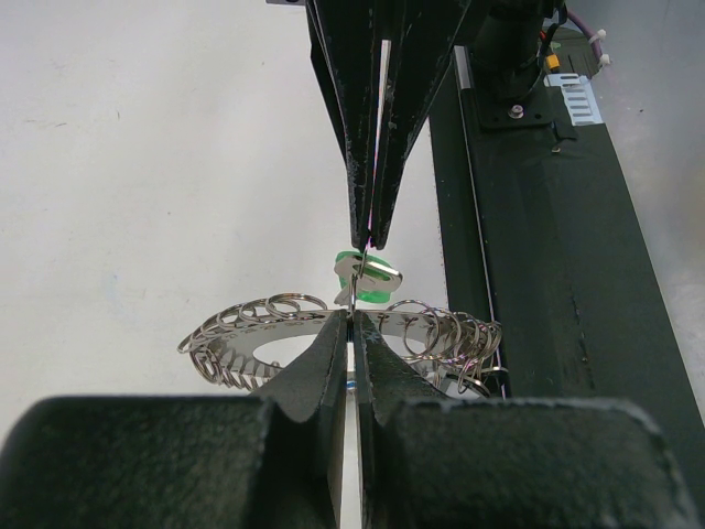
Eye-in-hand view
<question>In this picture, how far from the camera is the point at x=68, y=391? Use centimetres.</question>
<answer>35.2 cm.</answer>
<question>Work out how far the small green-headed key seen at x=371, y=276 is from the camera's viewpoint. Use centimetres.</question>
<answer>16.2 cm.</answer>
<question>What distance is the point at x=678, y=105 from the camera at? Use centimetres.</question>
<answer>41.2 cm.</answer>
